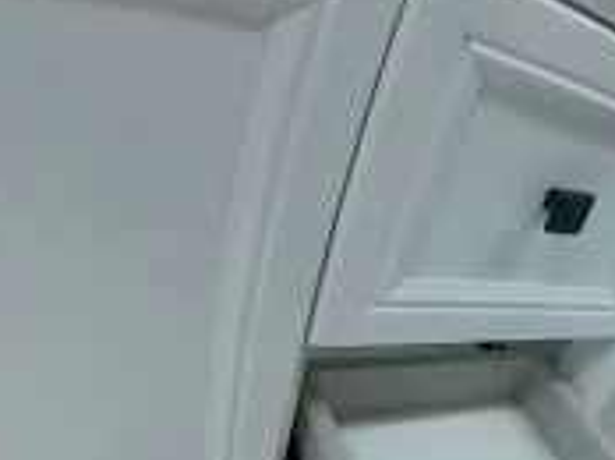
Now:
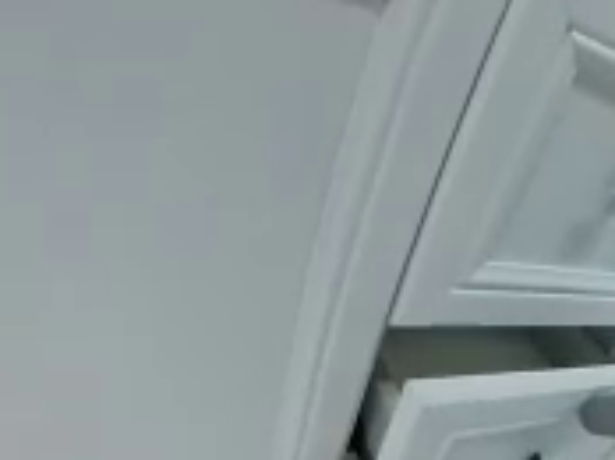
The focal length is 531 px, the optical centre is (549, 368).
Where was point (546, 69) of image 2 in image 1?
[445, 81]
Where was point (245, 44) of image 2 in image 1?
[132, 75]
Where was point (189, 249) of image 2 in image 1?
[96, 278]
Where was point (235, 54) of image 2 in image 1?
[123, 86]
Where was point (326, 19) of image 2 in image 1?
[211, 45]
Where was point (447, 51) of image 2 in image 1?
[337, 69]
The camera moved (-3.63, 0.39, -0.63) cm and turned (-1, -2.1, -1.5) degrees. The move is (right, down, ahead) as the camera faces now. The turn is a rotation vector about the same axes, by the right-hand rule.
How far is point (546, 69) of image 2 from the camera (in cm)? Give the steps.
Match in image 1: (445, 81)
Lens distortion: too large to triangulate
Depth by eye ~ 24.3 cm
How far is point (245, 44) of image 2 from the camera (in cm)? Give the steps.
Match in image 1: (132, 75)
Lens distortion: too large to triangulate
Depth by eye ~ 17.1 cm
